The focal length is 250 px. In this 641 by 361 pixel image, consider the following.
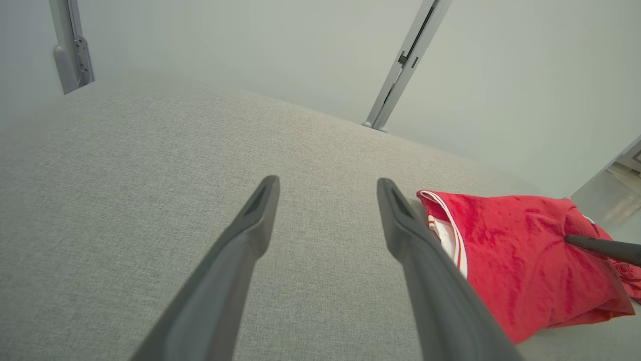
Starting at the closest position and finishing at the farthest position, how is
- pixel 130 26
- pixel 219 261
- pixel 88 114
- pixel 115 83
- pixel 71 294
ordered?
pixel 219 261 < pixel 71 294 < pixel 88 114 < pixel 115 83 < pixel 130 26

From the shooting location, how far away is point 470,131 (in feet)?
3.016

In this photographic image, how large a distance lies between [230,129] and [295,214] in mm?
173

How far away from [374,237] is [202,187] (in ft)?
0.667

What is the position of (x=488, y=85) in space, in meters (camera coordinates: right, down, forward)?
(0.577, -0.299, 0.818)

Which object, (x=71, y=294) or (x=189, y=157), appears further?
(x=189, y=157)

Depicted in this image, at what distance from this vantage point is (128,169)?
0.252 metres

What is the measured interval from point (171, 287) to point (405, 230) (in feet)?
0.651

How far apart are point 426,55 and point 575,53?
19.28 inches

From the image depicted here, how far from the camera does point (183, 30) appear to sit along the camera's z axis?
2.357 ft

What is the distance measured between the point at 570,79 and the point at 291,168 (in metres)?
1.056

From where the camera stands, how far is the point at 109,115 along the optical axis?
12.15 inches

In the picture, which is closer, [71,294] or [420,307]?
[420,307]

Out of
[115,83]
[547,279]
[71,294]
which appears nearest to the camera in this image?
[71,294]

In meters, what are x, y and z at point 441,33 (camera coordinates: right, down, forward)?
(0.372, -0.426, 0.733)

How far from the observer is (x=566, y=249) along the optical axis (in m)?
0.296

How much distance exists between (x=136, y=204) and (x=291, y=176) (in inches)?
6.56

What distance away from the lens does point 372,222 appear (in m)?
0.302

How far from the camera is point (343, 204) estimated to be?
310 mm

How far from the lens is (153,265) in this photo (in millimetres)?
197

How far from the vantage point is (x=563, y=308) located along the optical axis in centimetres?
26.3

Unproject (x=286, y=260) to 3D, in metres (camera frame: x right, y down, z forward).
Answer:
(-0.033, 0.085, 0.236)

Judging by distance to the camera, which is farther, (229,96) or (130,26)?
(130,26)
